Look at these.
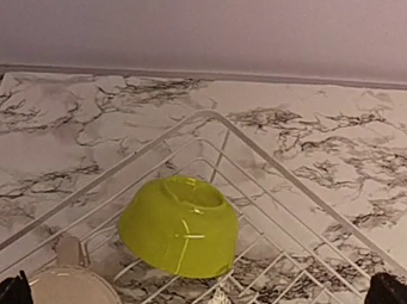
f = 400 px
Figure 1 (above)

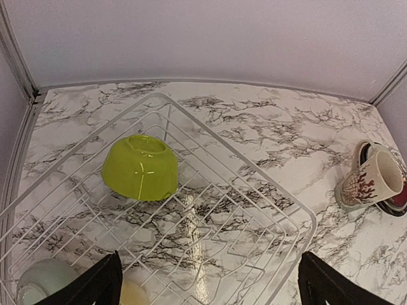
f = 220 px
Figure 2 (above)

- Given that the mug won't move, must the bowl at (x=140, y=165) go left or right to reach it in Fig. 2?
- Right
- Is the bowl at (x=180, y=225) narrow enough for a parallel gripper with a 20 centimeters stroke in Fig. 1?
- Yes
